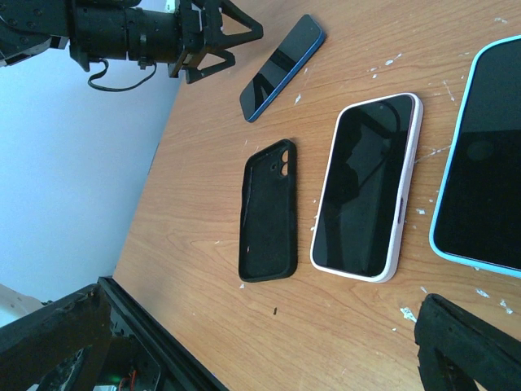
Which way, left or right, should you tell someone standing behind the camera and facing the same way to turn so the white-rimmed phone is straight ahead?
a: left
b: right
b
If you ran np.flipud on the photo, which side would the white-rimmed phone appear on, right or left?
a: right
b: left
a
